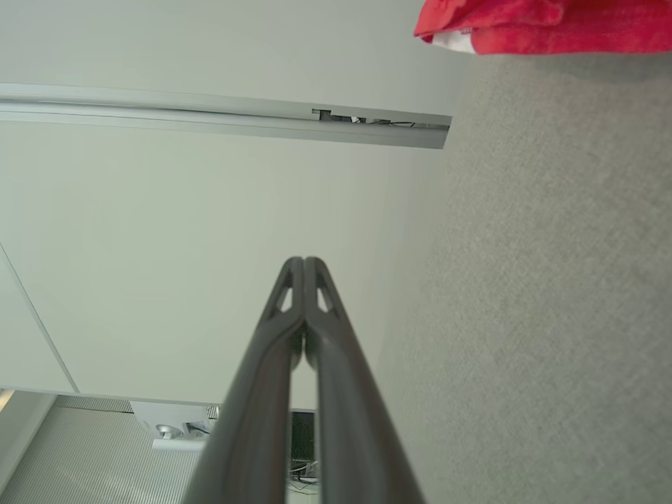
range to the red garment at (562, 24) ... 0.125 m
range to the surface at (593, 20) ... 0.119 m
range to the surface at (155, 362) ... 1.034 m
